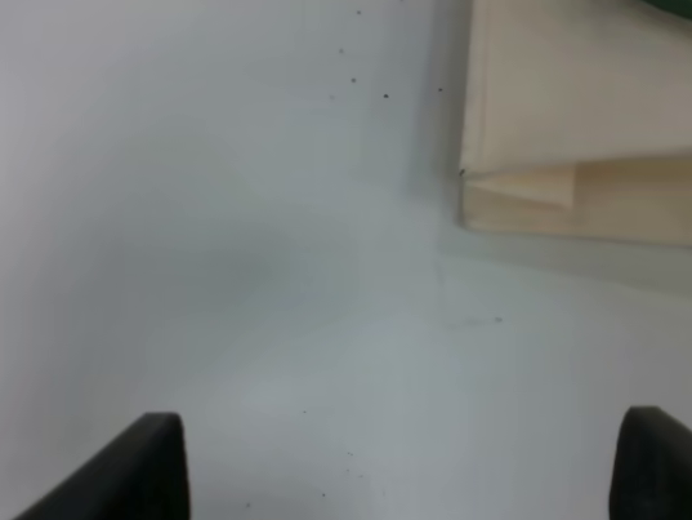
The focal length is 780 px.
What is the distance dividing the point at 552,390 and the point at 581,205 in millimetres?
101

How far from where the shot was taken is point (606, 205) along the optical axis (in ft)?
1.320

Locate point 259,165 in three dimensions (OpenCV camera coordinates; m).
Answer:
(-0.047, -0.052, 0.435)

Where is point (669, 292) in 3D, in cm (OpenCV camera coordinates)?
(16.2, 1.6, 38.8)

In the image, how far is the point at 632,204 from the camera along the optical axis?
402 mm

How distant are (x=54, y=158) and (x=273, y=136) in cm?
12.0

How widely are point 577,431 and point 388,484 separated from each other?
90 millimetres

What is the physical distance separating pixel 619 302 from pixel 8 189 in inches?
12.85

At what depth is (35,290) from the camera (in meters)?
0.400

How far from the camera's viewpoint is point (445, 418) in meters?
0.356

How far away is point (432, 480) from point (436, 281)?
0.333 feet

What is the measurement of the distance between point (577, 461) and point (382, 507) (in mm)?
89

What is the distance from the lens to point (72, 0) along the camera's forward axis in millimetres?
508

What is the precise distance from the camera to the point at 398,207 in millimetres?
418

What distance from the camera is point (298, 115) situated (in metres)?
0.452

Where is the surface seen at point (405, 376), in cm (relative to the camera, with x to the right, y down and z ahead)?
(2.8, 5.5, 36.8)

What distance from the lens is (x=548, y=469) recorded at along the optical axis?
0.342 m

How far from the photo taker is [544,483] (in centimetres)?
33.8
